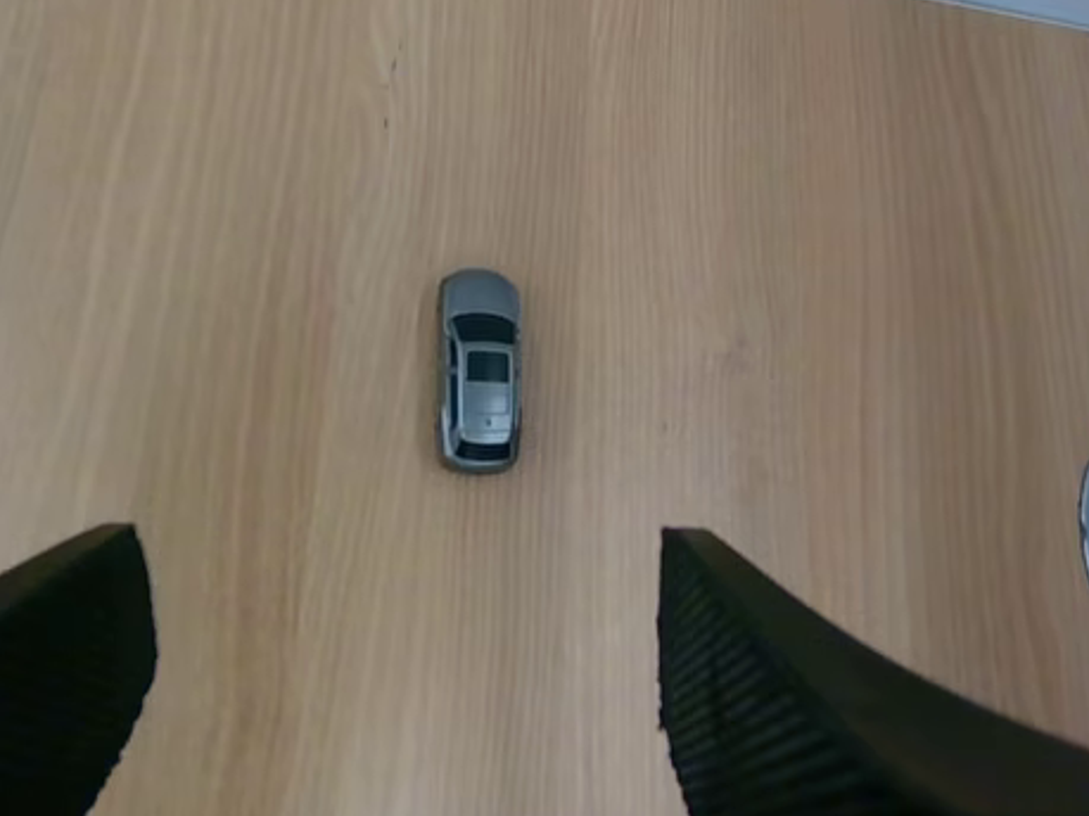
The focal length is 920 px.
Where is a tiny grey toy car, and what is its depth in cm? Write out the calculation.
Position in the image: (480, 302)
Edge pixels: (478, 471), (481, 271)
Span in pixels = sqrt((481 - 478)**2 + (471 - 271)**2) = 200 px
Physical span ~ 6.5 cm
Depth = focal length * physical span / span in pixels = 920 * 6.5 / 200 = 29.9 cm
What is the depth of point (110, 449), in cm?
28.2
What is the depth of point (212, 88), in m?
0.319
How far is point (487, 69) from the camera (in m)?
0.342
